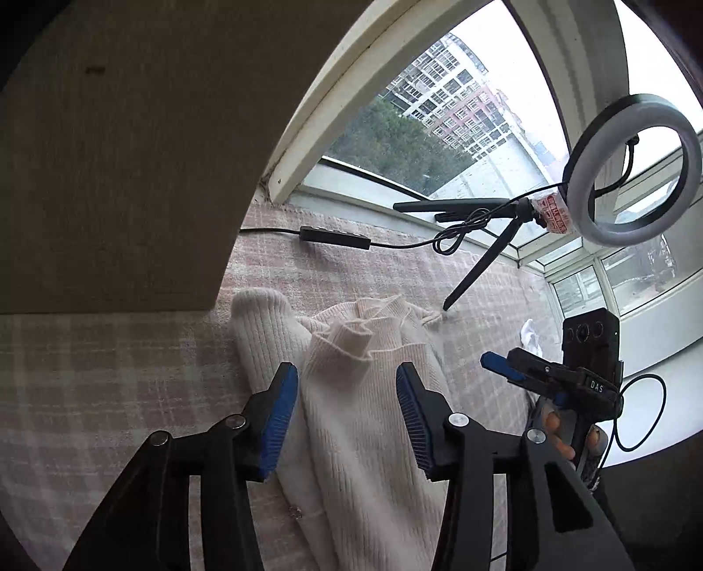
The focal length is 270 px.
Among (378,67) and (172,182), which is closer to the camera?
(172,182)

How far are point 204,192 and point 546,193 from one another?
0.353 meters

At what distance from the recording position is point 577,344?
219mm

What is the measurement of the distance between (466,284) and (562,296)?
4.869ft

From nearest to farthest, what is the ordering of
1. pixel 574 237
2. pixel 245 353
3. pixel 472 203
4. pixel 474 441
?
pixel 474 441, pixel 245 353, pixel 472 203, pixel 574 237

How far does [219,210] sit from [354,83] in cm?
15.0

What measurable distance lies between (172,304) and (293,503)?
157mm

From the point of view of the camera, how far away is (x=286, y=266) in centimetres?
22.8

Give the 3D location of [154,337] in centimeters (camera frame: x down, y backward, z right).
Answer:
(2.6, -14.2, -12.6)

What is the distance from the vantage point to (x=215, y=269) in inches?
5.28

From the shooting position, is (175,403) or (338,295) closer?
(175,403)

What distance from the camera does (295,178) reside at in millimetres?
228

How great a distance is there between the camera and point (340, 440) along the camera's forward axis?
16.2 centimetres

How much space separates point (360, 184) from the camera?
12.44 inches

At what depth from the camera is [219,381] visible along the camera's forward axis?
16.2 centimetres

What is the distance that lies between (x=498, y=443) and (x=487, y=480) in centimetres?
2.0

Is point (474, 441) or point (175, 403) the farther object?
point (175, 403)

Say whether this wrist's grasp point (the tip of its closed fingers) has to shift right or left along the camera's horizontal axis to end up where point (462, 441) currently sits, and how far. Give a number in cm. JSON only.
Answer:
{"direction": "right", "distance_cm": 3.2}

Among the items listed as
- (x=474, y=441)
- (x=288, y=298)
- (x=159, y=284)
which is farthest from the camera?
(x=288, y=298)

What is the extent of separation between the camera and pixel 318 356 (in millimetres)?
172

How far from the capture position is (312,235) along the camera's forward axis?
0.800 ft

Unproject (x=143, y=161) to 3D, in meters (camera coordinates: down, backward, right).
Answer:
(-0.047, -0.065, -0.070)

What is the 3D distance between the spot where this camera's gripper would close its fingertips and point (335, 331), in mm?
50

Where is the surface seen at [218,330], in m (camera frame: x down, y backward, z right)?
(0.023, -0.174, -0.090)

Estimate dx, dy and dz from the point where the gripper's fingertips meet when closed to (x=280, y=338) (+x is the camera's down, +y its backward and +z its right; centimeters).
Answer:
(-0.9, -3.4, -4.2)

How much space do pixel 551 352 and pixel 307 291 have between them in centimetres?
98.3

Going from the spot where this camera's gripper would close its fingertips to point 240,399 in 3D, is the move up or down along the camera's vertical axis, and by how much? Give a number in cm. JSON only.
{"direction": "down", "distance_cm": 3.6}
